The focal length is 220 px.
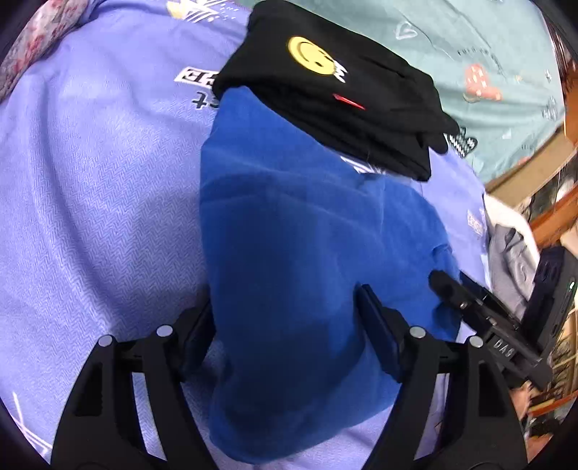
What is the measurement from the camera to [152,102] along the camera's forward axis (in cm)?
13.6

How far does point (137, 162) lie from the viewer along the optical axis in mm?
122

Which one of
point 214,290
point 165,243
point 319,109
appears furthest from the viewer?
point 319,109

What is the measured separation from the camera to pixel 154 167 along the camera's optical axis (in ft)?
0.420

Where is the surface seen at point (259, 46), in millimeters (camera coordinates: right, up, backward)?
(-20, 132, -118)

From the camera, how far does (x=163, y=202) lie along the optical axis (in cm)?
12.5

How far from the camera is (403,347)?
6.8 cm

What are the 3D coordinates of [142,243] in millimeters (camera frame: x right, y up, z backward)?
(-86, -8, -111)

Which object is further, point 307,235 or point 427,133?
point 427,133

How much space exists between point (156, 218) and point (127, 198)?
0.99 inches

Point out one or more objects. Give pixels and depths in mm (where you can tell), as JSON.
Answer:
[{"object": "folded black garment", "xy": [336, 98], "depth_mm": 133}, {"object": "folded blue pants", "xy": [307, 235], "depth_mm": 100}, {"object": "purple sheet", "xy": [90, 181]}]

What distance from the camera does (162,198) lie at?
126 mm

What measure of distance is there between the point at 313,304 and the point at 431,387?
0.200 feet

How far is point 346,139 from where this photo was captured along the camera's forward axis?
18.2 cm

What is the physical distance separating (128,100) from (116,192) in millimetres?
90

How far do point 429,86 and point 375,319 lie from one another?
30.8 centimetres

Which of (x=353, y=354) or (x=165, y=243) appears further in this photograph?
(x=165, y=243)

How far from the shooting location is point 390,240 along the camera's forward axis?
0.146 metres
